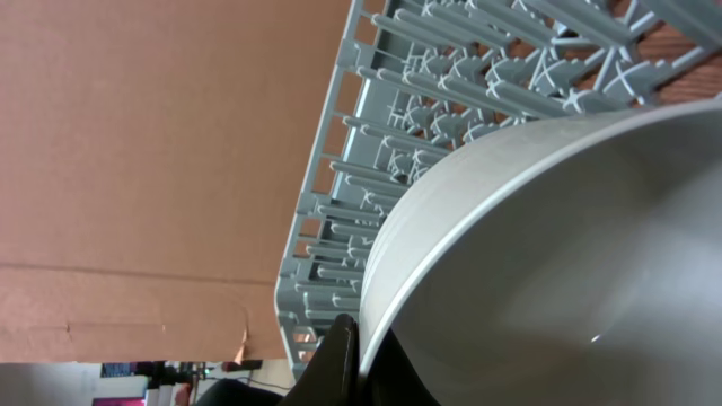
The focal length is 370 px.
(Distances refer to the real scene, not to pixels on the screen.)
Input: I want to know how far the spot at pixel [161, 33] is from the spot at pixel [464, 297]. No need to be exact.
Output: 18 inches
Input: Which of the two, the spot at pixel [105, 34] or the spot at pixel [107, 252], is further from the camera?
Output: the spot at pixel [107, 252]
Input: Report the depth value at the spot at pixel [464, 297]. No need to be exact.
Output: 5 inches
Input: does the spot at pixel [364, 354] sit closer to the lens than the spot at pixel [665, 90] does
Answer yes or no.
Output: yes
